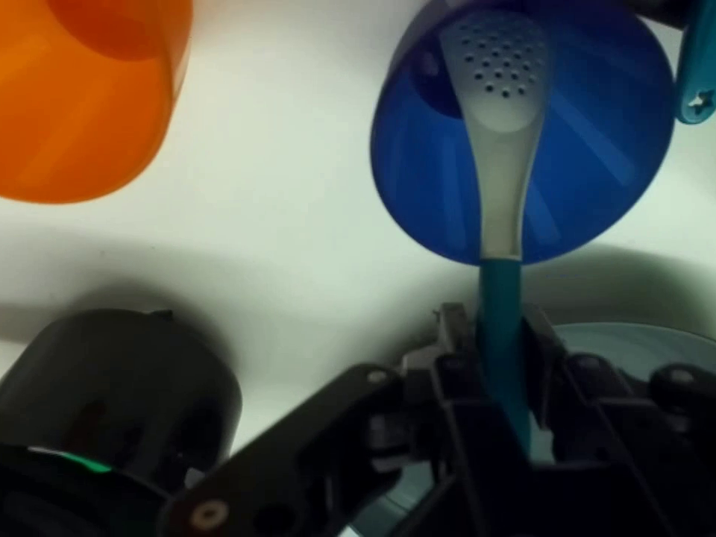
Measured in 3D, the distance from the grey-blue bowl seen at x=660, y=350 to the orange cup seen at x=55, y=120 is 29.4 centimetres.
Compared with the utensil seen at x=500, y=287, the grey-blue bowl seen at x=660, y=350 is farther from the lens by 13.9 centimetres.
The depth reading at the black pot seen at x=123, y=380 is 24.0 centimetres.
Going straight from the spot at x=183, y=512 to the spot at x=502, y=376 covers 9.0 centimetres.
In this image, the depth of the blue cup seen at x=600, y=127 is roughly 15.8 centimetres.
